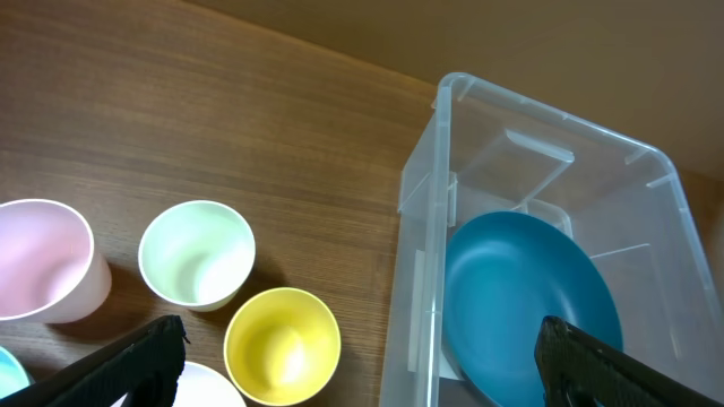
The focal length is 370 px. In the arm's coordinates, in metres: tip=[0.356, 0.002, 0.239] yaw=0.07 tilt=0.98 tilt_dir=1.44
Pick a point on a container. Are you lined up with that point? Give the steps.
Container: pixel (509, 156)
Spot straight below the gripper: (276, 380)
Gap right in the image ~ 0.223 m
Gap up in the image ~ 0.227 m
Image right, in the arm's axes = (cos(yaw), sin(yaw)) = (cos(0.07), sin(0.07)) = (0.998, 0.070)
Image up, in the arm's axes = (-sin(yaw), cos(yaw)) = (-0.070, 0.998)
Move = gap right * image right + gap up * image up = 0.223 * (0.998, 0.070) + 0.227 * (-0.070, 0.998) = (0.207, 0.242) m
Target = tip + move = (0.356, 0.002) + (0.207, 0.242) = (0.563, 0.244) m
Length of the move = sqrt(0.207**2 + 0.242**2) = 0.318 m
Lined up (within 0.02 m)? 0.318 >= 0.02, so no
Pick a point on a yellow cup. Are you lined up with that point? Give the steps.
Yellow cup: pixel (283, 343)
Spot straight below the gripper: (276, 380)
Gap right in the image ~ 0.002 m
Gap up in the image ~ 0.029 m
Image right, in the arm's axes = (cos(yaw), sin(yaw)) = (cos(0.07), sin(0.07)) = (0.998, 0.070)
Image up, in the arm's axes = (-sin(yaw), cos(yaw)) = (-0.070, 0.998)
Move = gap right * image right + gap up * image up = 0.002 * (0.998, 0.070) + 0.029 * (-0.070, 0.998) = (0.000, 0.029) m
Target = tip + move = (0.356, 0.002) + (0.000, 0.029) = (0.356, 0.031) m
Length of the move = sqrt(0.000**2 + 0.029**2) = 0.029 m
Lined up (within 0.02 m)? 0.029 >= 0.02, so no
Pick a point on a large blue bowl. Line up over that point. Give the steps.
Large blue bowl: pixel (522, 275)
Spot straight below the gripper: (276, 380)
Gap right in the image ~ 0.255 m
Gap up in the image ~ 0.110 m
Image right, in the arm's axes = (cos(yaw), sin(yaw)) = (cos(0.07), sin(0.07)) = (0.998, 0.070)
Image up, in the arm's axes = (-sin(yaw), cos(yaw)) = (-0.070, 0.998)
Move = gap right * image right + gap up * image up = 0.255 * (0.998, 0.070) + 0.110 * (-0.070, 0.998) = (0.247, 0.128) m
Target = tip + move = (0.356, 0.002) + (0.247, 0.128) = (0.603, 0.130) m
Length of the move = sqrt(0.247**2 + 0.128**2) = 0.278 m
Lined up already (within 0.02 m)? 0.278 >= 0.02, so no
